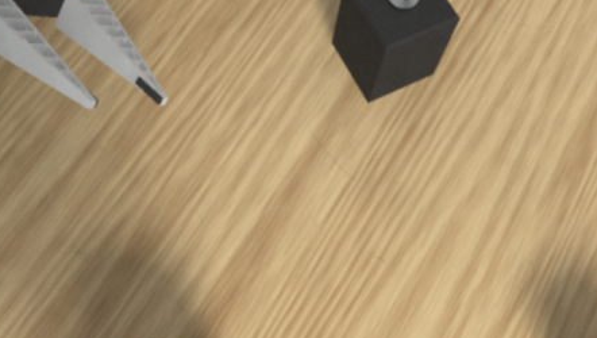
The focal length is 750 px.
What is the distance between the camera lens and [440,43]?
563 mm

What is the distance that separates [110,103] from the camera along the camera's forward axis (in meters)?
0.588

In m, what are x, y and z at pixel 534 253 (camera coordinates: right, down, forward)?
(0.172, 0.061, 0.567)

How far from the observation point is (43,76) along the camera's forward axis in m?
0.428

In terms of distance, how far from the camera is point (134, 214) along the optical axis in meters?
0.556

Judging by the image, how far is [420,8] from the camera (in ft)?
1.759

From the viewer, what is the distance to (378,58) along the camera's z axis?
54.2 cm

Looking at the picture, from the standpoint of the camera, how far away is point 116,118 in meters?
0.583

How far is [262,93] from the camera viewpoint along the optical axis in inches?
23.61

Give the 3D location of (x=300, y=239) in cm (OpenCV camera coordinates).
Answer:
(0.1, 5.2, 55.8)

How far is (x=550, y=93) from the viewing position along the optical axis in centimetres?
61.7
